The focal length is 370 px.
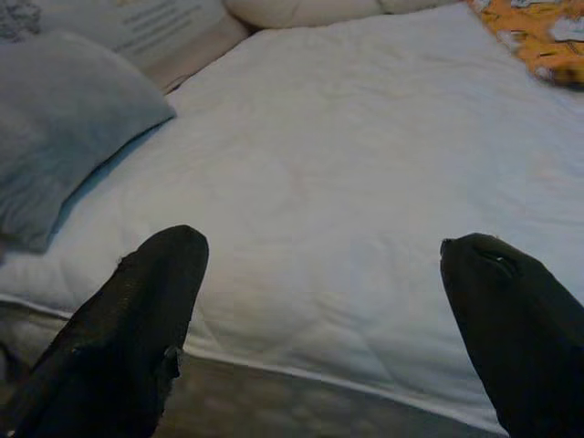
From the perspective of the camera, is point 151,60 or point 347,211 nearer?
point 347,211

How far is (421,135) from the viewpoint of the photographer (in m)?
0.541

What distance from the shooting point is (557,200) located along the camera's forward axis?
391 millimetres

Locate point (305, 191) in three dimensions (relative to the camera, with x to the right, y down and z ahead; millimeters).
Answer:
(14, -37, 478)

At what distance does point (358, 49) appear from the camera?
0.942 m

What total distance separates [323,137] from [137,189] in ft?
0.966

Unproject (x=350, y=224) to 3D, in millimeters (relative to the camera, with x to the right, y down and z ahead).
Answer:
(64, 5, 416)

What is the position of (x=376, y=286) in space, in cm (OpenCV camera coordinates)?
(8.1, 6.6, 36.3)

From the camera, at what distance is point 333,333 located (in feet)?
1.182

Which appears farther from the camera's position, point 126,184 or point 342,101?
point 342,101

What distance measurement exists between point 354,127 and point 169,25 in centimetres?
68.4

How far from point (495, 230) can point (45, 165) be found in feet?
1.855

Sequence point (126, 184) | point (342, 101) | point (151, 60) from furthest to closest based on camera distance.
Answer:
point (151, 60) > point (342, 101) > point (126, 184)

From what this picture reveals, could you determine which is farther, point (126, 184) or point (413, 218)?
point (126, 184)

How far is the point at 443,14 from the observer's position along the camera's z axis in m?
1.060

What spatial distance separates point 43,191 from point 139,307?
0.536m

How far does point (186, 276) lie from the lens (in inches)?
3.39

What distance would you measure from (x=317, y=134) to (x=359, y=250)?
270 millimetres

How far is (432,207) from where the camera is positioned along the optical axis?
0.415m

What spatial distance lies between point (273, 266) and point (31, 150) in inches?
14.56

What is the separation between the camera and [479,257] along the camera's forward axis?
0.082m

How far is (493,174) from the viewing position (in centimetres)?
44.1

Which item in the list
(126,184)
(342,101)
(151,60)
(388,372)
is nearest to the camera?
(388,372)
